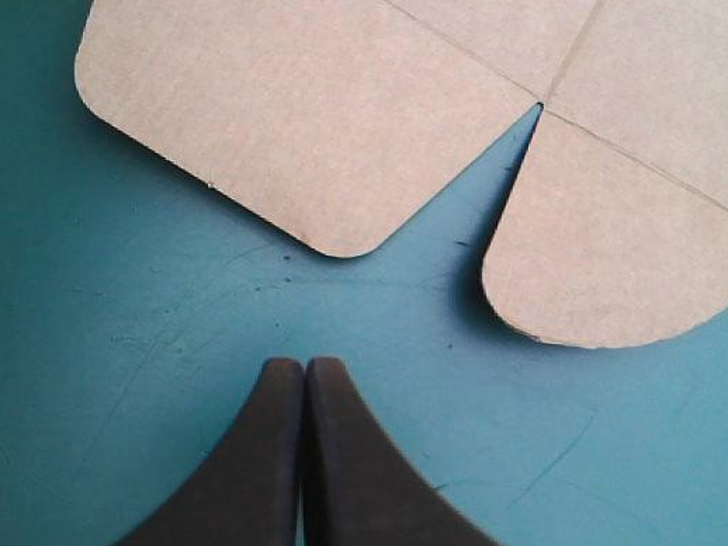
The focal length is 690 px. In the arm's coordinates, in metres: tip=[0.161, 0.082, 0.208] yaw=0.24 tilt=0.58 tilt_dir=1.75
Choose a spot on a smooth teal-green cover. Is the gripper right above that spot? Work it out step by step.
Smooth teal-green cover: pixel (66, 310)
Going straight down, the gripper lands at: (282, 394)
Offset right in the picture: about -0.078 m
Offset up in the picture: about 0.028 m
Picture right, in the arm's axes = (cos(yaw), sin(yaw)) = (cos(0.24), sin(0.24)) = (0.971, 0.238)
Picture up, in the arm's axes = (-sin(yaw), cos(yaw)) = (-0.238, 0.971)
Move = offset right * picture right + offset up * picture up = -0.078 * (0.971, 0.238) + 0.028 * (-0.238, 0.971) = (-0.082, 0.009) m
Goal = tip + move = (0.161, 0.082) + (-0.082, 0.009) = (0.079, 0.091) m
Length of the move = sqrt((-0.082)^2 + 0.009^2) = 0.082 m
Lined up (within 0.02 m)? 0.082 >= 0.02, so no
